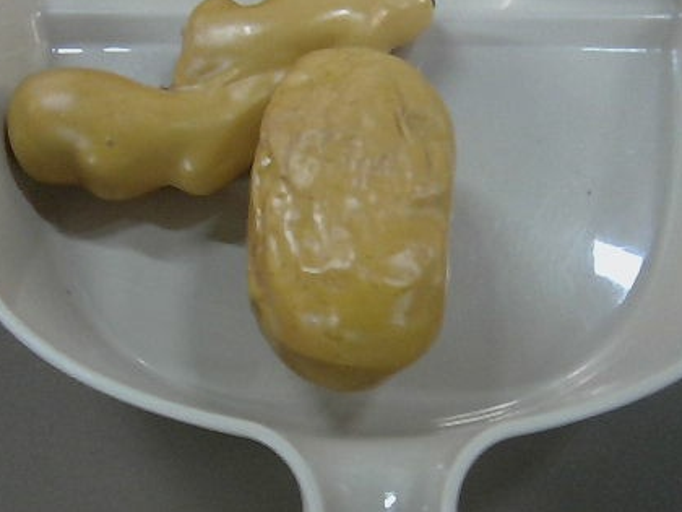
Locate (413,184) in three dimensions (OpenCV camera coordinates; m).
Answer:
(0.018, -0.017, 0.187)

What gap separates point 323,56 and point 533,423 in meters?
0.108

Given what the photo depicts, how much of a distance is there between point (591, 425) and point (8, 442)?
171 mm

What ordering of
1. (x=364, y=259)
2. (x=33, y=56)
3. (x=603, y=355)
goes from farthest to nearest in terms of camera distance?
(x=33, y=56)
(x=603, y=355)
(x=364, y=259)

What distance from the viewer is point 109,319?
0.722ft

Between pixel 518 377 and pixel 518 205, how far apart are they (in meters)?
0.053

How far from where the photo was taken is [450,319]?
0.726 feet

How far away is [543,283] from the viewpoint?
0.222 m

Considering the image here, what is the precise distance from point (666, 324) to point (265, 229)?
0.114 metres

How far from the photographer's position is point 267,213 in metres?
0.189

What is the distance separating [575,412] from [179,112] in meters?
0.131

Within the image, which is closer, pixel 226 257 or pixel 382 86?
pixel 382 86

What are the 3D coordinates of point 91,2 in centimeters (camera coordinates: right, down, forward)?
(-8.1, -8.2, 24.9)

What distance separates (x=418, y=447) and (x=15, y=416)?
0.125 m

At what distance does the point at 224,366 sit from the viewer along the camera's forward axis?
0.711 ft

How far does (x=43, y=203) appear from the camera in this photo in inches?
8.99

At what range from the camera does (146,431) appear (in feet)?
0.715

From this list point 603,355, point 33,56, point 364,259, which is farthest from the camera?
point 33,56

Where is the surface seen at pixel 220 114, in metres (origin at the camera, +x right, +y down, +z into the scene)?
(-0.034, -0.039, 0.214)

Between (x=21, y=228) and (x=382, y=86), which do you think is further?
(x=21, y=228)

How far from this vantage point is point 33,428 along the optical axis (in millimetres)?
218

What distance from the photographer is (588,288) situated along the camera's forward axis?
222 mm

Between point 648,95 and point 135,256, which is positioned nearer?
point 135,256
